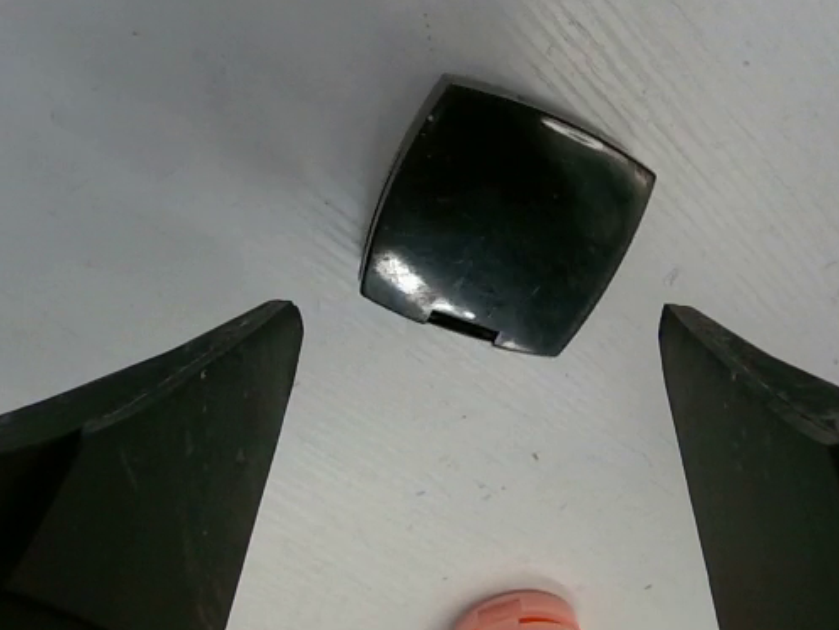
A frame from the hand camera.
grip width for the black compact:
2.7 in.
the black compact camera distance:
6.9 in.
